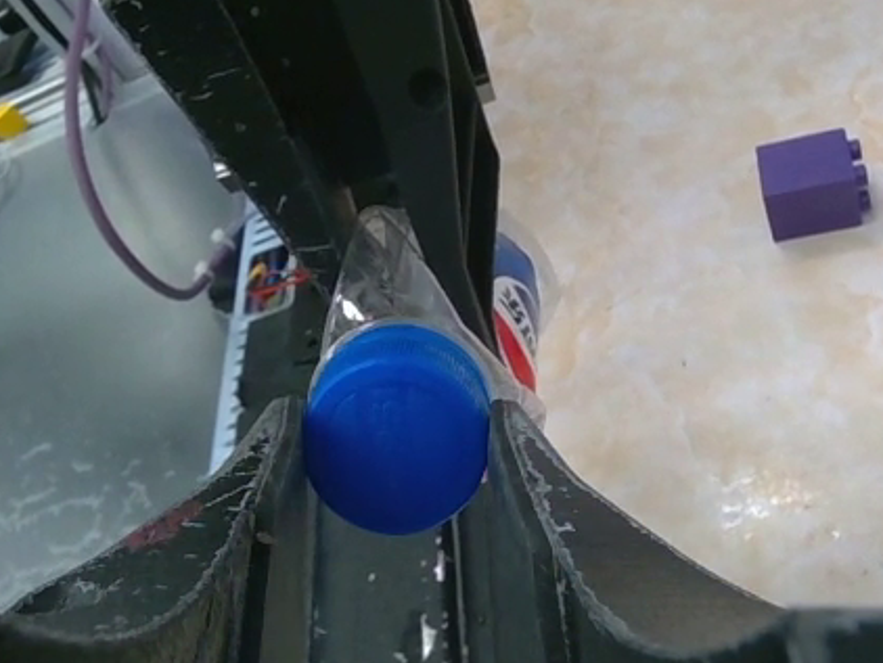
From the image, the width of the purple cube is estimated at 0.042 m.
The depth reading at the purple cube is 0.387 m.
